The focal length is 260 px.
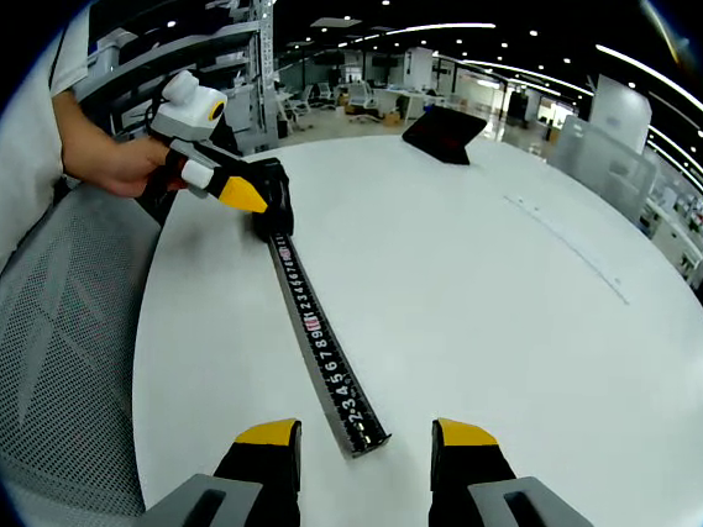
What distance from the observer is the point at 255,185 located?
0.889 ft

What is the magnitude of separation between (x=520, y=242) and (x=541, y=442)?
0.253 metres

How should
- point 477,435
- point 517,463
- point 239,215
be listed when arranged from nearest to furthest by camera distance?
point 477,435, point 517,463, point 239,215

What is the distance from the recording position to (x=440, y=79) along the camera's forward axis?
434.3 centimetres

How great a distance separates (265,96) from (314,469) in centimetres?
118.3

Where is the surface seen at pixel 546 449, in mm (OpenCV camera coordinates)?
(143, 133, 114)

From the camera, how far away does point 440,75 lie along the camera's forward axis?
431.0 cm

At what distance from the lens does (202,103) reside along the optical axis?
203 millimetres

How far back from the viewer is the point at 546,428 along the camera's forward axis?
4.97 inches

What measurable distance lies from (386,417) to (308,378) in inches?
2.42

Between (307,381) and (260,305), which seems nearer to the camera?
(307,381)

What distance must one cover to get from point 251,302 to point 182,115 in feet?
0.686

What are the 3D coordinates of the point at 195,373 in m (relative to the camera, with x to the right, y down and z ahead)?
(-0.128, 0.084, 0.171)

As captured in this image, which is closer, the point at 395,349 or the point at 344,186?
the point at 395,349

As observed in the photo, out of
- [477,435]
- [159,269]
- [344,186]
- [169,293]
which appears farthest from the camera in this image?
[344,186]

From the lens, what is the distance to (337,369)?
167mm

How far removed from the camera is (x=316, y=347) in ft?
0.594

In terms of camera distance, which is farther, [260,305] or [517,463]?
[260,305]

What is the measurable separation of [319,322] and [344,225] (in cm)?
15.0

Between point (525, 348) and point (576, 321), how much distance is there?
3.62 inches

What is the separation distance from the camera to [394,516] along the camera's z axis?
0.098 metres

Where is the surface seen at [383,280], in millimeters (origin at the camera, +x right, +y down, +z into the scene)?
(30, 16, 244)

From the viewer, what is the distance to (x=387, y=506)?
0.339 feet
